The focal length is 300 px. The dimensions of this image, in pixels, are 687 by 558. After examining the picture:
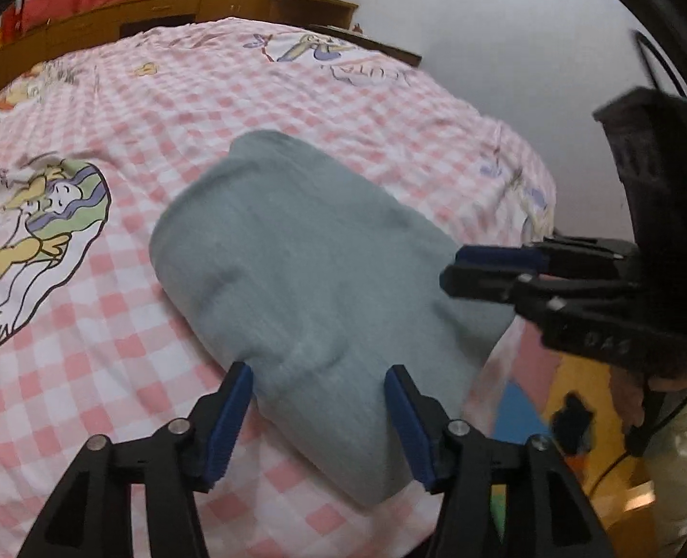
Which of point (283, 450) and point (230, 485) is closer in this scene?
point (230, 485)

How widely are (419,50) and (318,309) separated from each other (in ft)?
6.333

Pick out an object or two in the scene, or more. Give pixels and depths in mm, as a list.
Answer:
- checked bedsheet (88, 388): 102 mm

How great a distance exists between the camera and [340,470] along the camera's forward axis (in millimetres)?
115

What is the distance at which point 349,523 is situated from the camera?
118mm

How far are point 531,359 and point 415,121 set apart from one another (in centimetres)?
89.0

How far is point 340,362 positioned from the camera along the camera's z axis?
0.127 meters

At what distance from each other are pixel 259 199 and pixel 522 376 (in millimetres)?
973

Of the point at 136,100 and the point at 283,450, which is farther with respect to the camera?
the point at 136,100

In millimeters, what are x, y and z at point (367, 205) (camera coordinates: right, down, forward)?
(16, -49, 194)

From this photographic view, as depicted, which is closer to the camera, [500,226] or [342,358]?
[342,358]

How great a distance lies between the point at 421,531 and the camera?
13.2 cm

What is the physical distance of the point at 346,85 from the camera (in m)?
0.405

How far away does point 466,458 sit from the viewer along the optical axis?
0.202ft

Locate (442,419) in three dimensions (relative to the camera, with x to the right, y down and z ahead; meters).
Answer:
(0.032, 0.044, 0.082)

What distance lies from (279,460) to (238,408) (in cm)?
6.1

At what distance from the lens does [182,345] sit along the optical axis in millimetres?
142

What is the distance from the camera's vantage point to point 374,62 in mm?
444
